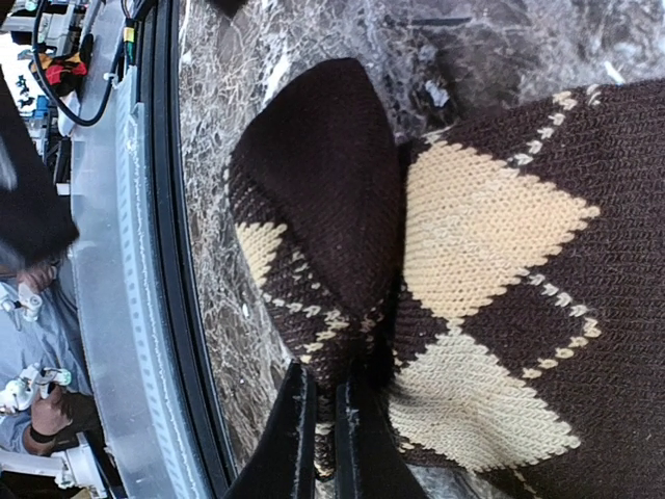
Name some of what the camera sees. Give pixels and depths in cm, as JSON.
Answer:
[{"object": "black rail", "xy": [167, 260], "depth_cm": 19.3}]

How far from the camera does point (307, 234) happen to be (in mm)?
74

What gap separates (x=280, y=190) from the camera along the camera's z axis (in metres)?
0.076

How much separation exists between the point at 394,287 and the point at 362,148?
0.098 ft

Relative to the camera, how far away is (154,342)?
0.213 meters

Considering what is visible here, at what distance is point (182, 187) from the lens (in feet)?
0.578

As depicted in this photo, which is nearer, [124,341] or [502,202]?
[502,202]

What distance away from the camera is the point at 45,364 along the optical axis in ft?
2.292

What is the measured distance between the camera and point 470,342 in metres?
0.061

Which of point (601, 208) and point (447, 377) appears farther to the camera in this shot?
point (447, 377)

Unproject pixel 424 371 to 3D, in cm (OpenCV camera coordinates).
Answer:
(2.1, 2.5, 6.8)

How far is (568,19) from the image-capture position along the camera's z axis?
0.172 feet

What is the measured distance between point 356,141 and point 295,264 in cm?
2.9

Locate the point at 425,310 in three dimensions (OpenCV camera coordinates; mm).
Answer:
(20, 12, 67)

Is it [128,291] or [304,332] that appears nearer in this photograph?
[304,332]

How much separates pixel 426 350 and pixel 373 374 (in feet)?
0.055

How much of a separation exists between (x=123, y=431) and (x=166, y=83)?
0.401 m

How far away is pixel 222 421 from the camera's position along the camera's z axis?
164mm
